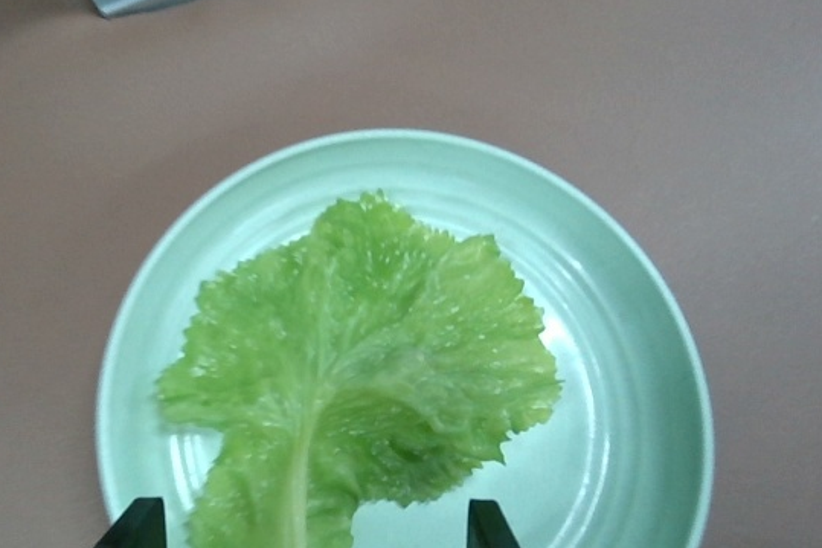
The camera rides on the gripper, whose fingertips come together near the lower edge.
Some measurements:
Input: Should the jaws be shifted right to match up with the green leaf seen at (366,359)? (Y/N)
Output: Y
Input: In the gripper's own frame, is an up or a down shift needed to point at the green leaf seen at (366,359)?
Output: up
